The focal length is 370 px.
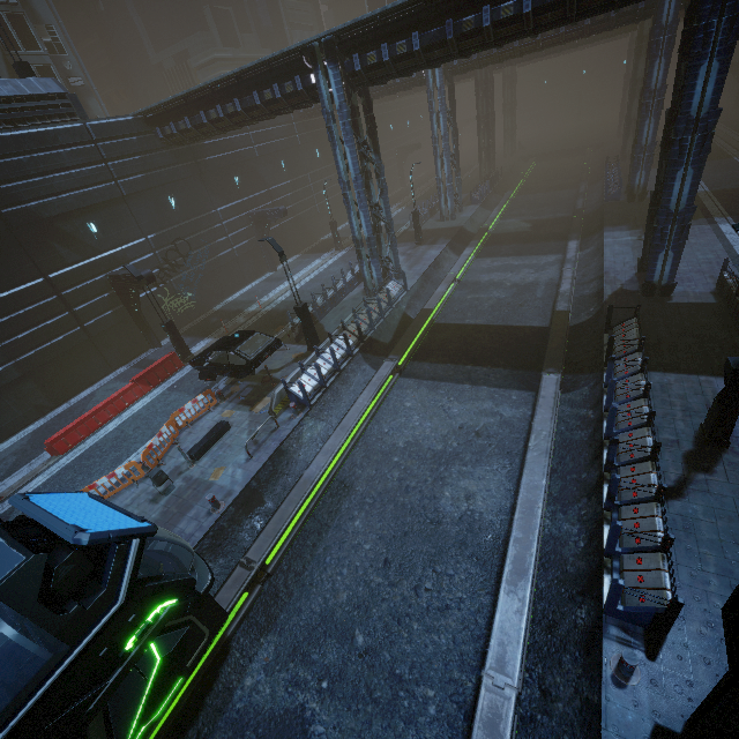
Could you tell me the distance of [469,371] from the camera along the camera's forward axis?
16.3 meters

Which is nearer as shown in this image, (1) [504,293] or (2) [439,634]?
(2) [439,634]

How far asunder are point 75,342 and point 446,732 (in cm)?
2327

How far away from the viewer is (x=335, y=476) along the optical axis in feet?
42.8

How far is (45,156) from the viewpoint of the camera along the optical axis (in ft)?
59.8

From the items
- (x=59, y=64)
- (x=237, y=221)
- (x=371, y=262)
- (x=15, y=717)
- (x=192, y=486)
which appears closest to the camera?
(x=15, y=717)

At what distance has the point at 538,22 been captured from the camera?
12.9 metres

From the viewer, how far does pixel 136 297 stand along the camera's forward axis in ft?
69.6

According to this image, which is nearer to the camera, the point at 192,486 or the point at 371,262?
the point at 192,486

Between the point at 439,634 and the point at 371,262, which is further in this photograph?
the point at 371,262

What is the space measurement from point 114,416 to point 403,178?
48.0m

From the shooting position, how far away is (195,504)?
12.0m

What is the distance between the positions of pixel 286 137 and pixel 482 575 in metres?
35.8

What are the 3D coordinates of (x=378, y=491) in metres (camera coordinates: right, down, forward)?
(0.29, 4.01, 12.16)

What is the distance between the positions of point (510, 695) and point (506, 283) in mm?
20286

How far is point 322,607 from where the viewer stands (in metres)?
9.56

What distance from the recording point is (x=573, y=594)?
826 cm

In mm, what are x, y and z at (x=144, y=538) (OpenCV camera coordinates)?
(-3908, 2944, 6430)

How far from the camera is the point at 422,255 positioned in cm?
2688

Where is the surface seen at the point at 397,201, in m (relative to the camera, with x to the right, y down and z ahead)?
(3.44, -20.43, 44.94)

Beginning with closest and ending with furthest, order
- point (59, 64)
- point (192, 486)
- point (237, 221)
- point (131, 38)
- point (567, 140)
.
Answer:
point (192, 486)
point (237, 221)
point (59, 64)
point (131, 38)
point (567, 140)

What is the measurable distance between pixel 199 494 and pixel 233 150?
2639cm

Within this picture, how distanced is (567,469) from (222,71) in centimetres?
5254
